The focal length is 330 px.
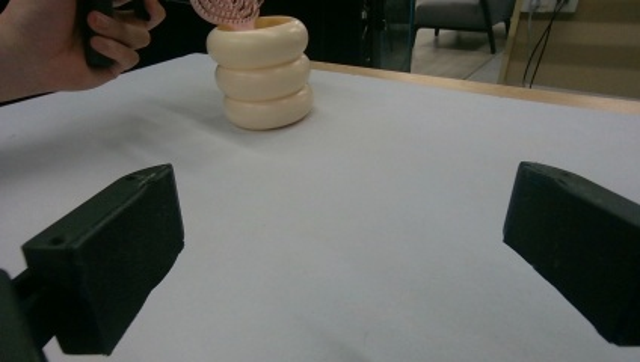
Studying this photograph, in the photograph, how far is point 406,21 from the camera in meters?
1.906

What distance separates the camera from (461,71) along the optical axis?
8.638 feet

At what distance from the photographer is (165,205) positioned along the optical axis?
81 mm

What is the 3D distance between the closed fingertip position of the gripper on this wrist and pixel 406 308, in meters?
0.086

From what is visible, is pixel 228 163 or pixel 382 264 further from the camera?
pixel 228 163

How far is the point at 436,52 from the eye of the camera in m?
3.190

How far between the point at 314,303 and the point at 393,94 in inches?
12.28

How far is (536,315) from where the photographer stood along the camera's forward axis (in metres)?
0.156

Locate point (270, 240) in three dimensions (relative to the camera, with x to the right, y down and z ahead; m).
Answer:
(-0.031, 0.039, 0.213)

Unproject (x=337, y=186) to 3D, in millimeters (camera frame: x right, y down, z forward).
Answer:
(14, 4, 258)

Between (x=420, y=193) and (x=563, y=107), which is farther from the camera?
(x=563, y=107)

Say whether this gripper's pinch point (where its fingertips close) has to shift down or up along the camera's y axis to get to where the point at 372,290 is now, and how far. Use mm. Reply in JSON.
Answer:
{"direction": "down", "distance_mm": 52}

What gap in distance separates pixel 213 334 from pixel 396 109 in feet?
0.979

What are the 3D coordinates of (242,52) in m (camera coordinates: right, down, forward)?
(-0.071, -0.118, 0.299)

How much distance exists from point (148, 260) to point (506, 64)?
5.320 feet

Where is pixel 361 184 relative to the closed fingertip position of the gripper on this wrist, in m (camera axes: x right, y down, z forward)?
(0.024, -0.003, 0.144)

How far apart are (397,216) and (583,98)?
13.66 inches

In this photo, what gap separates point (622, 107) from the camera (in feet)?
1.188

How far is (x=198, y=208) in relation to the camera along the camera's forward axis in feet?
0.813

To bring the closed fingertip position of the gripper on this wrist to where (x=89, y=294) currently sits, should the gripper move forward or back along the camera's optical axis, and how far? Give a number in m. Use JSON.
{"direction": "back", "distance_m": 0.056}

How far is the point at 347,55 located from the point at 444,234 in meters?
1.491

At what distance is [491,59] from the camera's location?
2.836 meters

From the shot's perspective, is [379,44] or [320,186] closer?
[320,186]

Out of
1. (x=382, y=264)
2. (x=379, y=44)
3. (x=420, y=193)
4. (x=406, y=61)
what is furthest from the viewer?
(x=406, y=61)

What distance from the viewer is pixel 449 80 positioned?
0.493 m

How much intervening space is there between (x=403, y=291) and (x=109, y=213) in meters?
0.149

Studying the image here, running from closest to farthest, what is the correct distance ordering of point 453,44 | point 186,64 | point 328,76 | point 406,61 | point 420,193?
point 420,193
point 328,76
point 186,64
point 406,61
point 453,44
